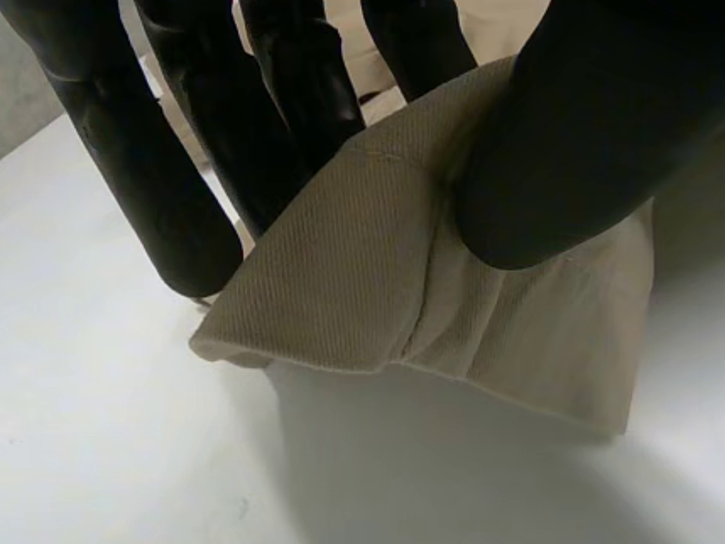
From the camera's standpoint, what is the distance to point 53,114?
2.151 ft

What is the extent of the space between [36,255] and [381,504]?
33.5 cm

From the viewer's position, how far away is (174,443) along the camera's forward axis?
0.293 m

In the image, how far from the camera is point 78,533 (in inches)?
11.16

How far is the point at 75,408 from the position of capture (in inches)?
13.16

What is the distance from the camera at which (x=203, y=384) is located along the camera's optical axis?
12.17 inches

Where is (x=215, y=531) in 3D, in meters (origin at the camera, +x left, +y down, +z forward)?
(0.057, 0.102, 0.258)

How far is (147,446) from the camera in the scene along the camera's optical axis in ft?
0.977

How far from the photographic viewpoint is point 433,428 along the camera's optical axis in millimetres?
251

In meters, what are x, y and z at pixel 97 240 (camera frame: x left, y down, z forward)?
(0.174, -0.020, 0.439)

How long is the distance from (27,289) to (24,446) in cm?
13.7

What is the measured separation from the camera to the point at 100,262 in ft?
1.373

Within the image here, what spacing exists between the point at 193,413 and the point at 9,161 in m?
0.450

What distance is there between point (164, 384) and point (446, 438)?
146 mm

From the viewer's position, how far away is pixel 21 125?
0.651 metres

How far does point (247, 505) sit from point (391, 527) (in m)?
0.062

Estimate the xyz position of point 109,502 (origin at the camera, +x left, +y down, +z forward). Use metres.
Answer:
(0.110, 0.100, 0.287)

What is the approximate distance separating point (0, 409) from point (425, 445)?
246 mm
